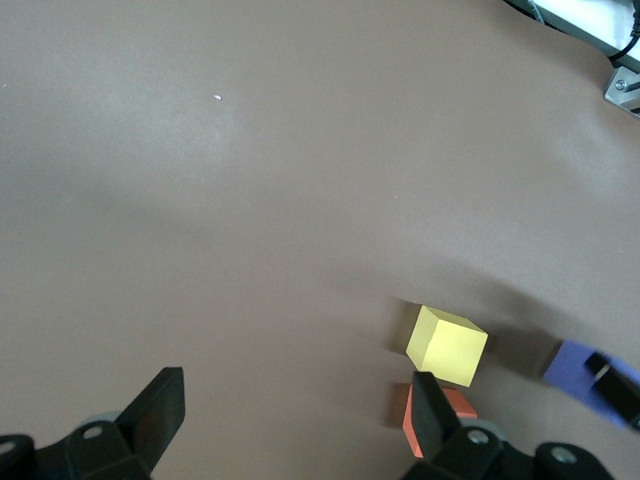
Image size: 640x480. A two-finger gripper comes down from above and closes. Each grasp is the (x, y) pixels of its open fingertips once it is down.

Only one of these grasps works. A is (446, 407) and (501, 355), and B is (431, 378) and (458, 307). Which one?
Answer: B

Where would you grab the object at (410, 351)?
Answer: [[413, 367], [474, 319]]

